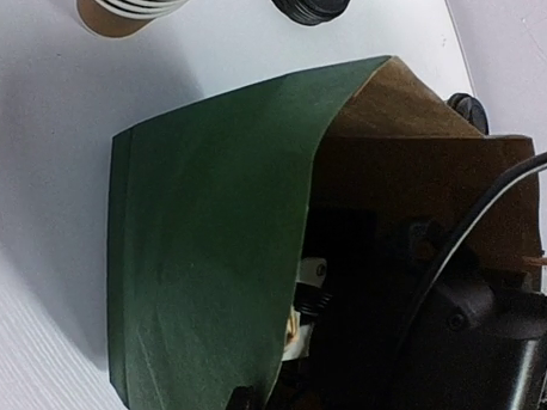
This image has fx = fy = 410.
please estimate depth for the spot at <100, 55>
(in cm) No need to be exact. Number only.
30
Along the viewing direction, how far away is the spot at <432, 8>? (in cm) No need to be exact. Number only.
55
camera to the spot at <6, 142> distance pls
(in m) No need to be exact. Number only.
0.26
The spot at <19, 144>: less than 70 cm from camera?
Yes
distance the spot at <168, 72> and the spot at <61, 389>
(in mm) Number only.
295
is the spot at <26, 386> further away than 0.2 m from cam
Yes
